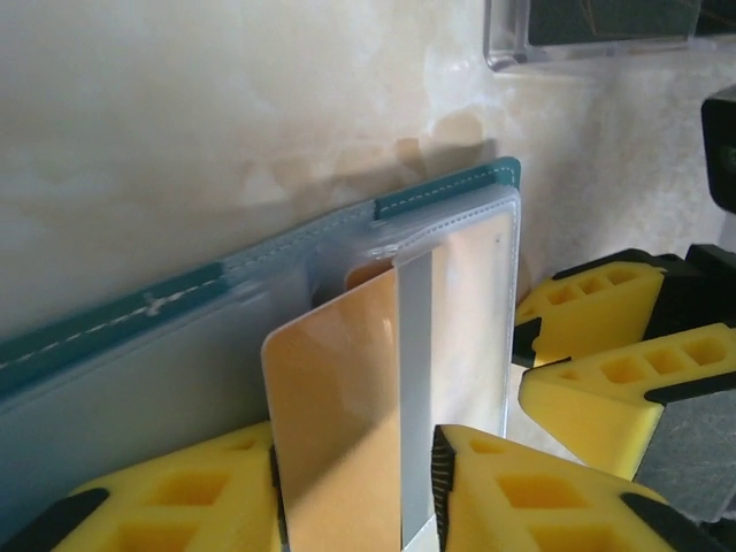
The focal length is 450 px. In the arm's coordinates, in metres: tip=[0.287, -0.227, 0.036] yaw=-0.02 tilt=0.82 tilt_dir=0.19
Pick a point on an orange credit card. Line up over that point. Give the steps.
Orange credit card: pixel (334, 438)
Where the gripper would land: (364, 445)
Gap right in the picture ≈ -0.009 m
Gap up in the picture ≈ 0.006 m
Picture right, in the arm's axes = (cos(yaw), sin(yaw)) = (cos(-0.02), sin(-0.02)) = (1.000, -0.020)
Picture up, in the arm's axes = (-sin(yaw), cos(yaw)) = (0.020, 1.000)
Move = gap right * picture right + gap up * picture up = -0.009 * (1.000, -0.020) + 0.006 * (0.020, 1.000) = (-0.009, 0.006) m
Goal = tip + move = (0.287, -0.227) + (-0.009, 0.006) = (0.278, -0.221) m
Distance to move = sqrt((-0.009)^2 + 0.006^2) = 0.011 m
Lined up to begin with (within 0.02 m)? 0.011 < 0.02, so yes
